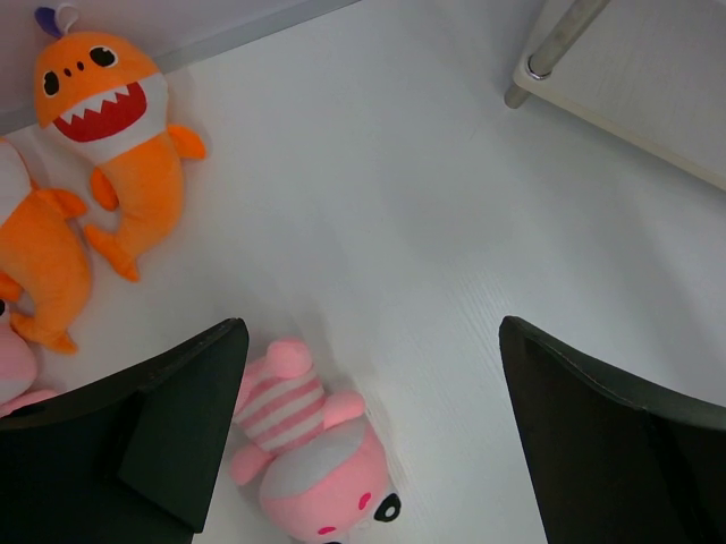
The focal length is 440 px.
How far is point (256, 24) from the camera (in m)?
0.50
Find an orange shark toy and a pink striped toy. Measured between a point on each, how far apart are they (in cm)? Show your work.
Orange shark toy: pixel (102, 93), depth ≈ 38.2 cm
Pink striped toy: pixel (326, 482), depth ≈ 36.3 cm
Difference across the image ≈ 38.3 cm
Depth difference = 38.2 - 36.3 = 1.9 cm
Total distance = √(difference across the image² + depth difference²) = √(38.3² + 1.9²) = 38.3 cm
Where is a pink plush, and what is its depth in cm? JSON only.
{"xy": [18, 367], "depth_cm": 39.4}
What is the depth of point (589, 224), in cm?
51.1
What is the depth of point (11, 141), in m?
0.46
